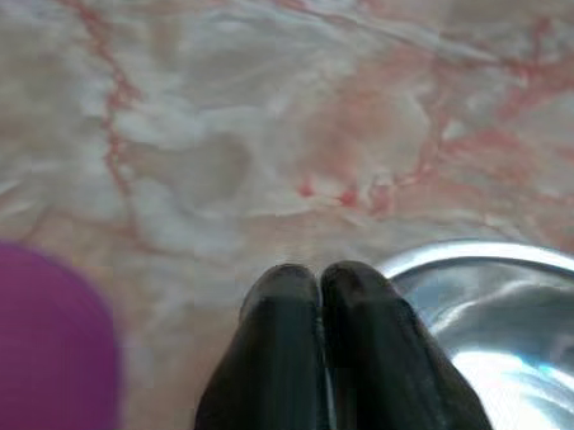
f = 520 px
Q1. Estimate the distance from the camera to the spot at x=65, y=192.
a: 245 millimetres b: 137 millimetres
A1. a: 245 millimetres

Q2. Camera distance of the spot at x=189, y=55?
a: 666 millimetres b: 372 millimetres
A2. b: 372 millimetres

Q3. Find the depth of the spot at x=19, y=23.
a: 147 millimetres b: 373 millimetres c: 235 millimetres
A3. b: 373 millimetres

